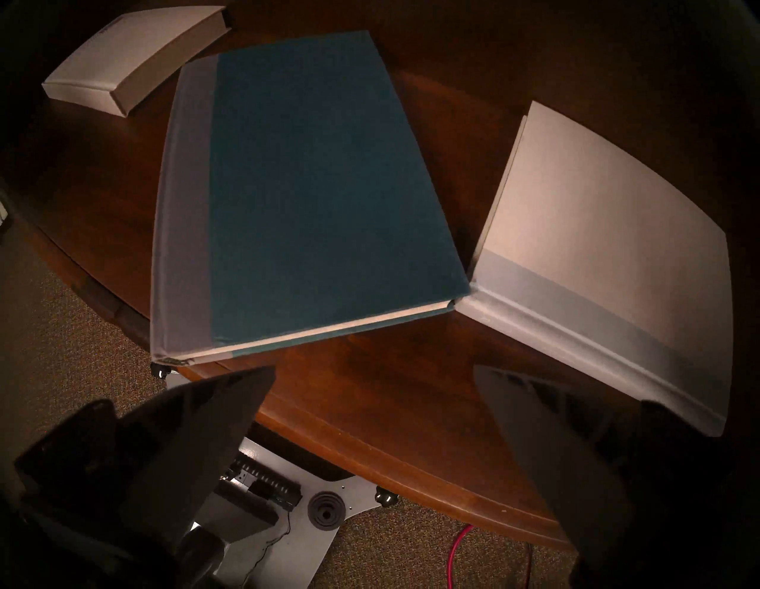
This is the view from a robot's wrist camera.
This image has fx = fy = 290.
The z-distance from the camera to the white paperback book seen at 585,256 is 0.166 m.
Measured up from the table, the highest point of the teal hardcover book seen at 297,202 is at 0.034 m.
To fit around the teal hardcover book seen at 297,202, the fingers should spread 0.157 m.
